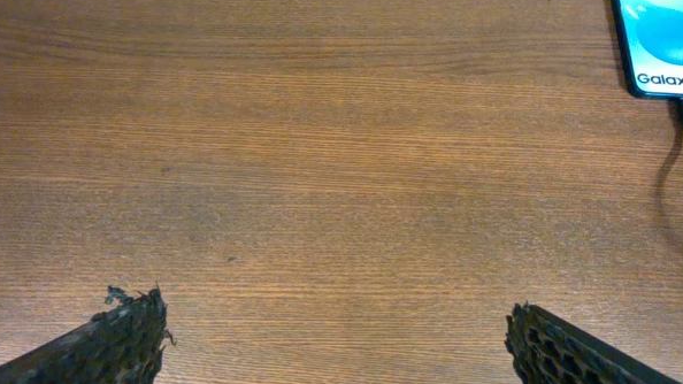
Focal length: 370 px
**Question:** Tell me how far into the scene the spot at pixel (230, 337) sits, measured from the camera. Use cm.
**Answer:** 22.7 cm

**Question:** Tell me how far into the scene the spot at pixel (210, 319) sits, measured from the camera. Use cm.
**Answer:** 23.0 cm

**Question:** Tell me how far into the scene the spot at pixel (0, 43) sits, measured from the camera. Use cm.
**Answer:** 30.1 cm

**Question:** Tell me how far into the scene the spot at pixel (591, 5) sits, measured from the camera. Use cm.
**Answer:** 31.3 cm

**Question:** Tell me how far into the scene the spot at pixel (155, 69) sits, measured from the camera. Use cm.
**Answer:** 29.2 cm

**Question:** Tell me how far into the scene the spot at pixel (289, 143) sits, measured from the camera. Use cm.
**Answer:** 27.0 cm

